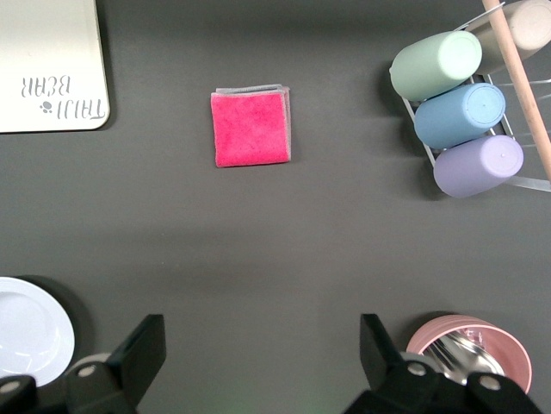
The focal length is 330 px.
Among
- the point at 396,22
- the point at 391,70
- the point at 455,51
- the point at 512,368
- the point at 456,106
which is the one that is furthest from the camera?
the point at 512,368

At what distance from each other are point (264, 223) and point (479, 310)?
0.419 meters

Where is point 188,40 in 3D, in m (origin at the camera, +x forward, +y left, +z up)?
(0.516, 0.140, 0.262)

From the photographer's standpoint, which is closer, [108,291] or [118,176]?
[118,176]

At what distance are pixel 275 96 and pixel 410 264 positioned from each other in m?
0.366

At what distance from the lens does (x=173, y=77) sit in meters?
0.528

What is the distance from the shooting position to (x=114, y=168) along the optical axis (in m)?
0.559

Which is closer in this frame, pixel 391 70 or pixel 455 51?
pixel 455 51

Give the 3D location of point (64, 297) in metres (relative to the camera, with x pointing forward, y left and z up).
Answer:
(0.609, 0.395, -0.165)

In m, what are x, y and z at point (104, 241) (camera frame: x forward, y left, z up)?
(0.585, 0.306, -0.059)

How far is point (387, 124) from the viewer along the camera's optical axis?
536 millimetres

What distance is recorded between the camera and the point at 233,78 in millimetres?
526

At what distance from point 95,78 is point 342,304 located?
563mm

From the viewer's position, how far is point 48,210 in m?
0.576

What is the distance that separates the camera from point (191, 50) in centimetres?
51.9

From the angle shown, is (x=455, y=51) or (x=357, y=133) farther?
(x=357, y=133)

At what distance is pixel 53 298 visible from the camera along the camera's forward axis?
22.56 inches

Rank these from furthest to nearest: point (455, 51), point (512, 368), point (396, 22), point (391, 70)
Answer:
point (512, 368) > point (396, 22) > point (391, 70) > point (455, 51)

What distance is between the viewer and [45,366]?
1.997 feet

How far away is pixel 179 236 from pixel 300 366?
0.330 metres

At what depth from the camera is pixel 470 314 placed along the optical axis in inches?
23.51

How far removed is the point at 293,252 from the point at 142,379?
46.1cm

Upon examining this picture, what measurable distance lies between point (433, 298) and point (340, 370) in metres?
0.218
